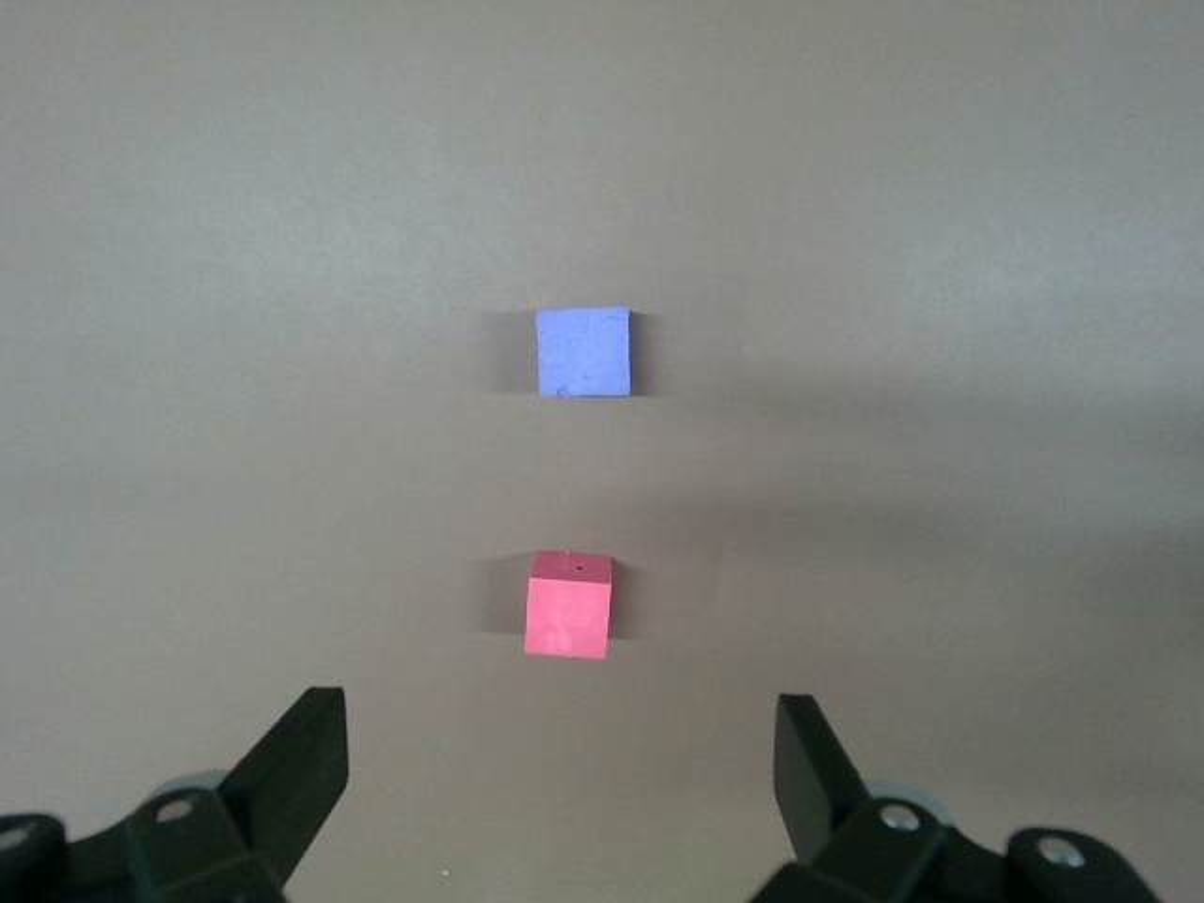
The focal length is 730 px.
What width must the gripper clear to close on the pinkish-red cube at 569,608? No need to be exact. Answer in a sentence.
My estimate is 61 millimetres.
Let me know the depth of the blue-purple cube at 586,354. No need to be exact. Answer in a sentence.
That's 491 millimetres.
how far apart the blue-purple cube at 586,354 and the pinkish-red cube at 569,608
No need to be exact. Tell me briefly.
Close to 183 millimetres.
